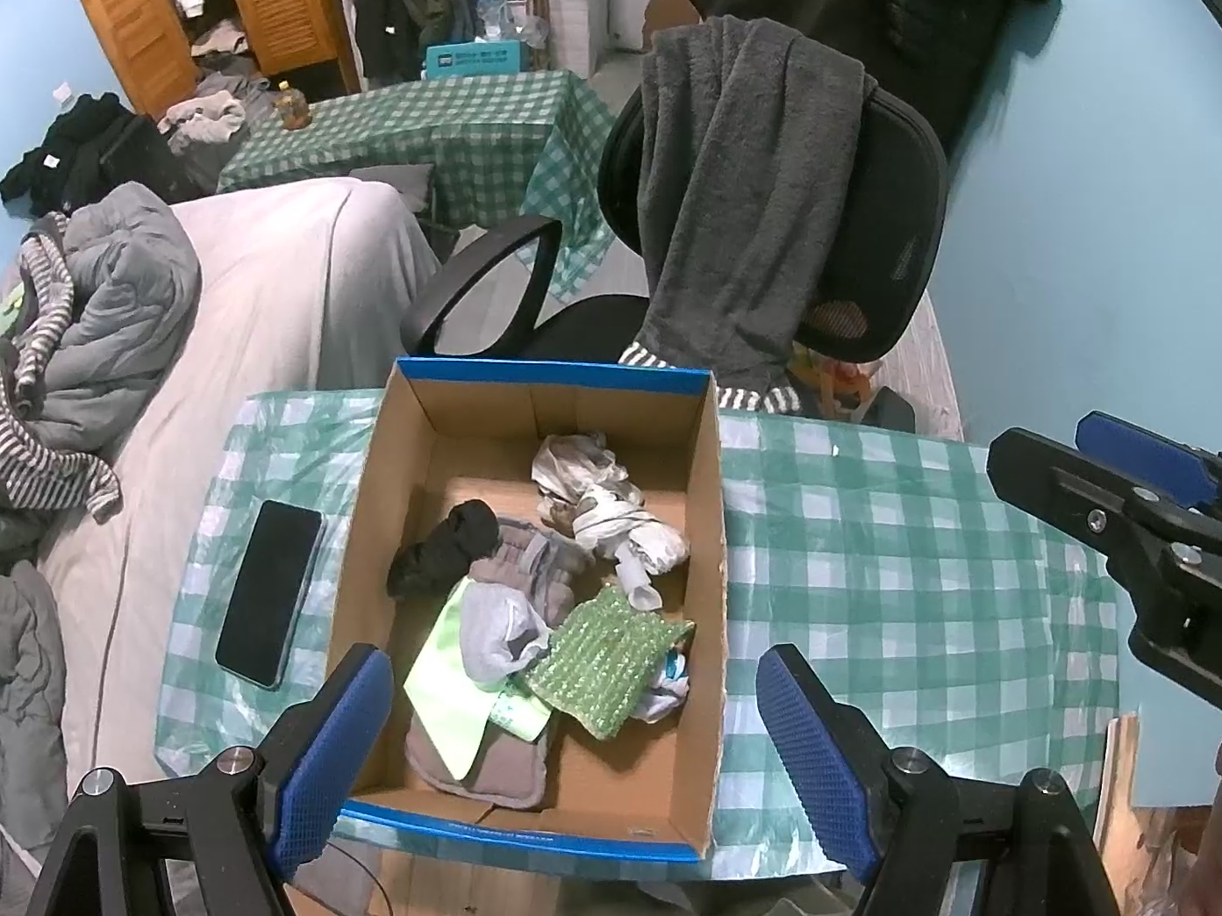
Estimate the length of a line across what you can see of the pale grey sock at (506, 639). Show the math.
Actual size ~ 5.9 cm
Opposite edges: (458, 631), (548, 646)
Size in the image = sqrt((548 - 458)**2 + (646 - 631)**2) = 91 px
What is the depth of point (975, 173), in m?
0.630
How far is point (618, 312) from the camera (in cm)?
78.5
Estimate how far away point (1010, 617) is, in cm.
37.6
